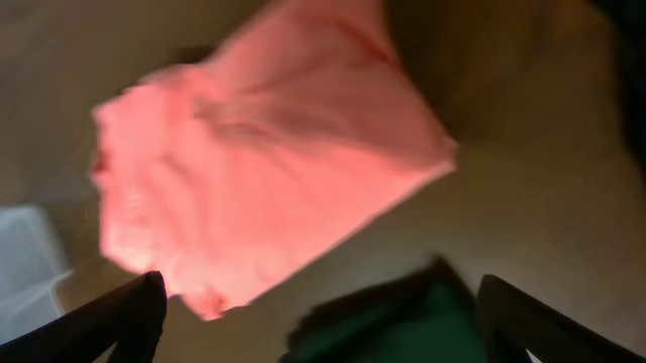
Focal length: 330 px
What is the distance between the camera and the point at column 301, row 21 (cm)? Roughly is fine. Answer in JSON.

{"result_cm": 15}

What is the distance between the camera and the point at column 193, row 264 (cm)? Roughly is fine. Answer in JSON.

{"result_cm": 18}

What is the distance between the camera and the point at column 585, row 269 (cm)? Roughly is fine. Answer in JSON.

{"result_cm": 16}

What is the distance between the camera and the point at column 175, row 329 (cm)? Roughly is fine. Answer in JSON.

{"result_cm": 24}

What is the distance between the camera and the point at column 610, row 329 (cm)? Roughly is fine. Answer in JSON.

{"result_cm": 16}

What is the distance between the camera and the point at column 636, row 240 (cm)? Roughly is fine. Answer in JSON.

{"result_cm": 15}

